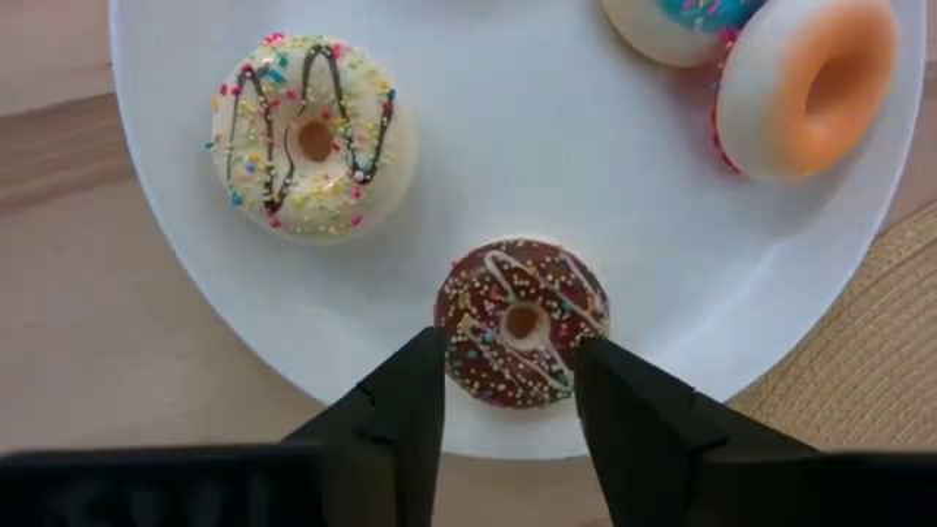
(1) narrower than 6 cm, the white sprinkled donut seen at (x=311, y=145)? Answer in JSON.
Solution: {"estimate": true}
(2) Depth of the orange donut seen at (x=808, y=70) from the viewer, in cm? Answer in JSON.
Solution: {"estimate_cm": 11.0}
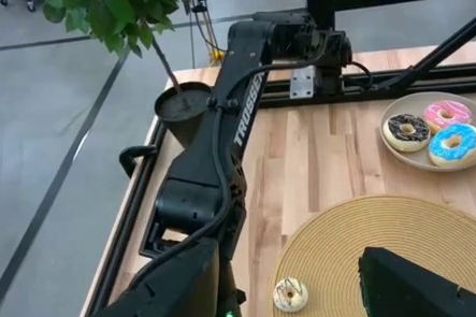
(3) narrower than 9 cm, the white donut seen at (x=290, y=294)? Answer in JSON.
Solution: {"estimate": true}
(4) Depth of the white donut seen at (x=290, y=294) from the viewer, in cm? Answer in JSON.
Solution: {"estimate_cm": 50.1}
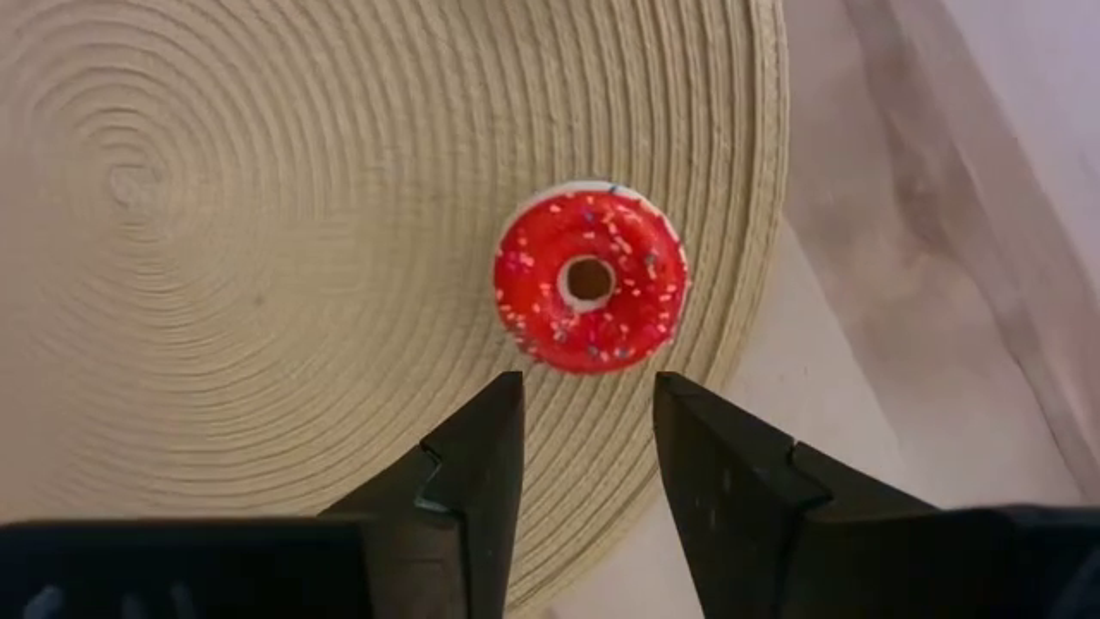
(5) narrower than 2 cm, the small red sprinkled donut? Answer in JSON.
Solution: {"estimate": false}
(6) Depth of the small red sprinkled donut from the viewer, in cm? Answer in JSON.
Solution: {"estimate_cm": 13.6}
